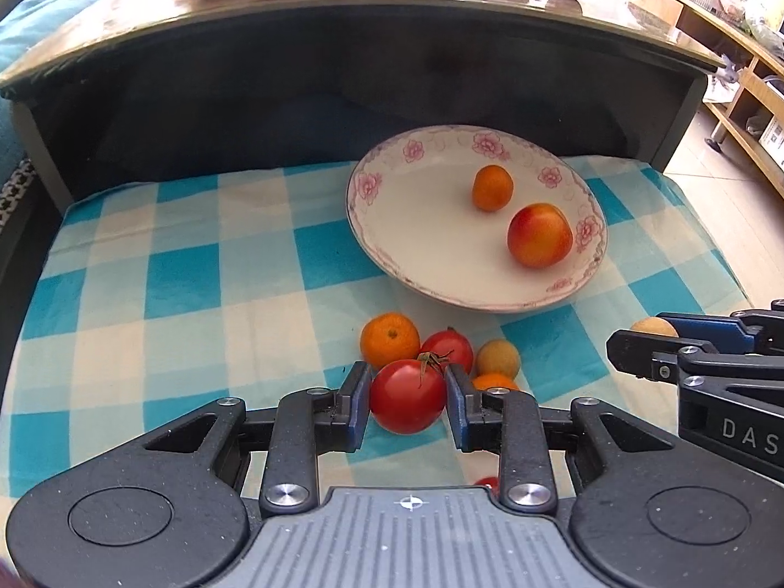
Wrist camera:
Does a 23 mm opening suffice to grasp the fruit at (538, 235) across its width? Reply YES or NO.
NO
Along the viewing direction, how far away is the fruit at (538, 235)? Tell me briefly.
Looks like 247 mm.
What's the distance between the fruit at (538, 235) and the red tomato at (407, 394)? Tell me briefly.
It's about 151 mm.
